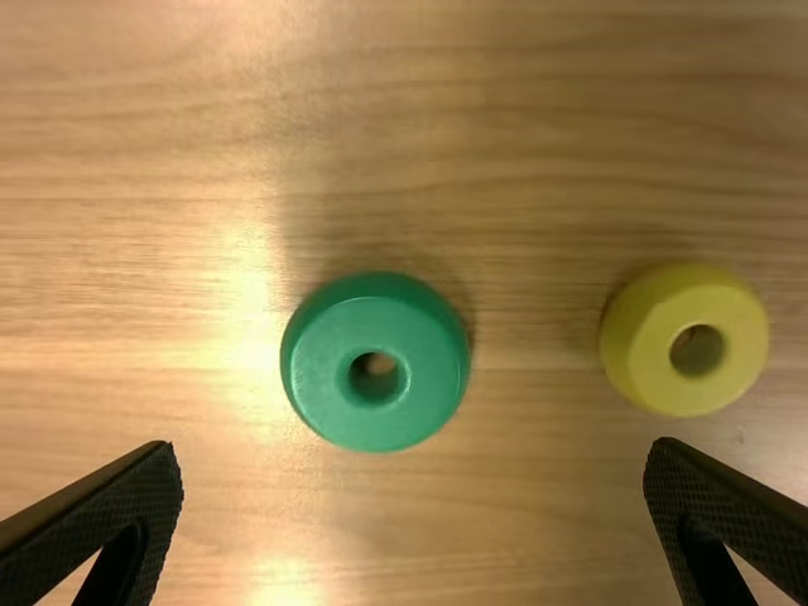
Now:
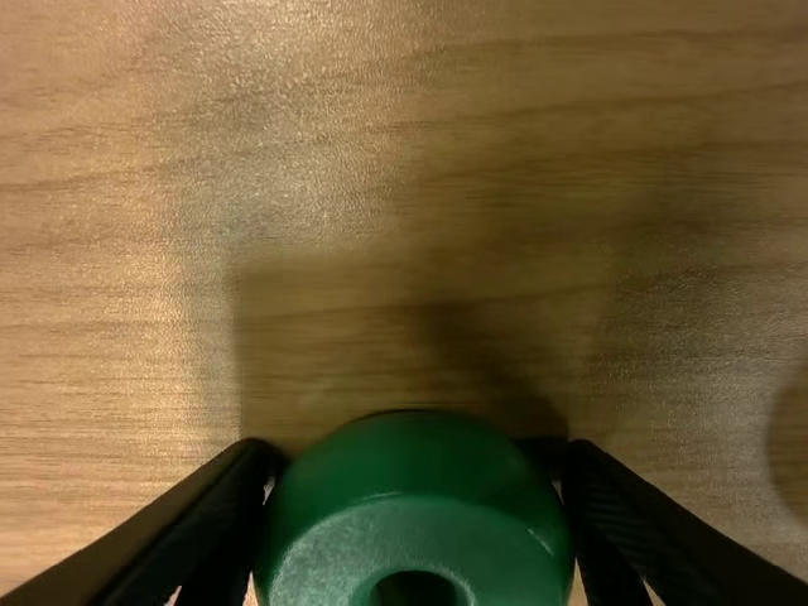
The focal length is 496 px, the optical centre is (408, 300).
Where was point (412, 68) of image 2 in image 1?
[329, 61]
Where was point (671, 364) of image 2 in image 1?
[481, 235]
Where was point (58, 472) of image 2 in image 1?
[117, 296]
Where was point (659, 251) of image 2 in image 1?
[466, 165]
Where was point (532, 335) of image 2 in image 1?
[399, 213]
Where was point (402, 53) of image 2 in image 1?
[324, 53]
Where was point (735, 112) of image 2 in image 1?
[497, 90]
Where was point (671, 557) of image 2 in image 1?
on the gripper
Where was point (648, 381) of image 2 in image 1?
[469, 246]
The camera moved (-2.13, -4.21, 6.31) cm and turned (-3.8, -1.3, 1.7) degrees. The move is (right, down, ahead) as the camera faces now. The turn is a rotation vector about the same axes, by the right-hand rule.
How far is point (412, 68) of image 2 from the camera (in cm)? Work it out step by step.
Match in image 1: (329, 61)
Lens distortion: small
Without the rotation = (329, 61) rotated by (3.8, 1.3, -1.7) degrees = (330, 22)
Parallax in x = 330 - 412 = -82 px
Pixels from centre = 330 - 408 = -78 px
Depth = (focal length × move right - pixels from centre × move ahead) / parallax = (496 × (-2.13) - (-78) × 6.31) / (-82) = (-1056.48 - (-492.18)) / (-82) = -564.3 / (-82) = 6.9 cm
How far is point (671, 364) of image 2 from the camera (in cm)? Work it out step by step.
Match in image 1: (481, 235)
Lens distortion: small
Without the rotation = (481, 235) rotated by (3.8, 1.3, -1.7) degrees = (491, 199)
Parallax in x = 491 - 671 = -180 px
Pixels from centre = 491 - 408 = 83 px
Depth = (focal length × move right - pixels from centre × move ahead) / parallax = (496 × (-2.13) - 83 × 6.31) / (-180) = (-1056.48 - 523.73) / (-180) = -1580.21 / (-180) = 8.8 cm
